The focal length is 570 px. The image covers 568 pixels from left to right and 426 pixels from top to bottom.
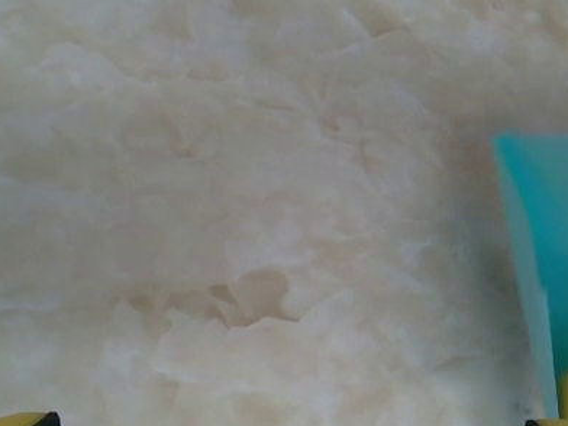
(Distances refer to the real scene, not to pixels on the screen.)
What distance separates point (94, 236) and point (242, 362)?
0.282 ft

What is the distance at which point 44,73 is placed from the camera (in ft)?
0.871

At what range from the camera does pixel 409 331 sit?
0.294m

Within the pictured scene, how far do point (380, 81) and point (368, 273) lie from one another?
12.0 centimetres

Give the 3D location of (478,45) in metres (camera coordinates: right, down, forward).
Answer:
(0.132, -0.113, 0.389)

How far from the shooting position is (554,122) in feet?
1.292

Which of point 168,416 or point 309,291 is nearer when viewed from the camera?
point 168,416

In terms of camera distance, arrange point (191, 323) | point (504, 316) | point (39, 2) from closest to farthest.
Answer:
point (191, 323) → point (39, 2) → point (504, 316)

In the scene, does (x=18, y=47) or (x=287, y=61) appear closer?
(x=18, y=47)

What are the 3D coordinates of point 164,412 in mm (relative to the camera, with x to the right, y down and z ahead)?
(-50, 84, 236)

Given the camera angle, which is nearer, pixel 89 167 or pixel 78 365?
pixel 78 365

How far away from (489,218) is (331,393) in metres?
0.150

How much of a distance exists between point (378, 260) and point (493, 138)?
0.127 m

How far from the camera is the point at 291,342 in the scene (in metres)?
0.268

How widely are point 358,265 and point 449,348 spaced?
6.7cm

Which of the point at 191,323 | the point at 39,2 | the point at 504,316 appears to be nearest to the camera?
the point at 191,323

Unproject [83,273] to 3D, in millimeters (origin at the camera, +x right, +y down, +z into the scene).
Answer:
(-85, 26, 242)

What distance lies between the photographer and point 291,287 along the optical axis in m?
0.277

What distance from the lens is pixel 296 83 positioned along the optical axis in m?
0.319

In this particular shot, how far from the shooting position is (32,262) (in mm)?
236

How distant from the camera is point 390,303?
29.5 centimetres

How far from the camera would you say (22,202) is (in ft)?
0.796

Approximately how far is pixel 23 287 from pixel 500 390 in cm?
24.4
